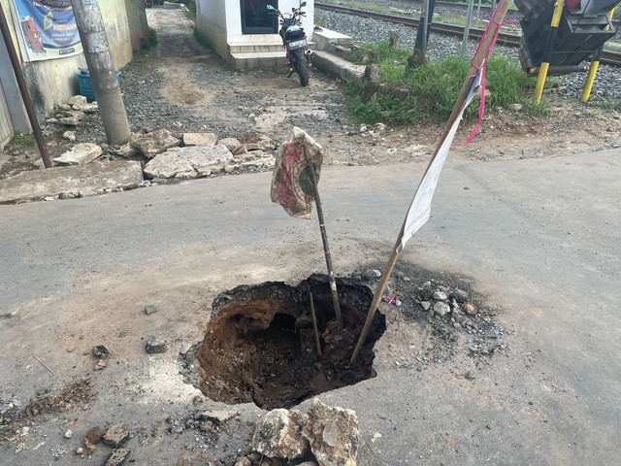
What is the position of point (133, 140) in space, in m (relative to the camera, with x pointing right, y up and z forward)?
(-2.75, 1.44, 6.90)

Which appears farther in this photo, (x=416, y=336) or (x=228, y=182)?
(x=228, y=182)

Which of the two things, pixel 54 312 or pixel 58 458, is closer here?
pixel 58 458

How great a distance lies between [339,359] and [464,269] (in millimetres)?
1413

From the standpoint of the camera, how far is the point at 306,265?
404 cm

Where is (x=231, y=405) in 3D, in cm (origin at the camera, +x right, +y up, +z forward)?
(-48, -104, 268)

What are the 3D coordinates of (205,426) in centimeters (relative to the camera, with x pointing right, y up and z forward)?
(-60, -110, 253)

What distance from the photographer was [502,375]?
290 cm

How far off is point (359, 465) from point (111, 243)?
10.9ft

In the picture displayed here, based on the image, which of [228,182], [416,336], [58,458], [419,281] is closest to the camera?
[58,458]

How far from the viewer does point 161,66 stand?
42.4 ft

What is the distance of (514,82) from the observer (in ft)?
27.3

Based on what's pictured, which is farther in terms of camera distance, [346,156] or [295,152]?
[346,156]

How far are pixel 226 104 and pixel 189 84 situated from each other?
2.15m

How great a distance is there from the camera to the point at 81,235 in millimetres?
4633

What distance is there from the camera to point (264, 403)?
10.9 ft

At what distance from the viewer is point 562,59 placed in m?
7.95

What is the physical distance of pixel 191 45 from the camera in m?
16.2

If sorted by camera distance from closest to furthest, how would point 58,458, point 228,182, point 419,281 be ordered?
1. point 58,458
2. point 419,281
3. point 228,182

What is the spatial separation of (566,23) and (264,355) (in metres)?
7.32

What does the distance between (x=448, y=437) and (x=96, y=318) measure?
262 cm

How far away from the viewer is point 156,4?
29844mm

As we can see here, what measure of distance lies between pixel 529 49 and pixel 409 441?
797cm
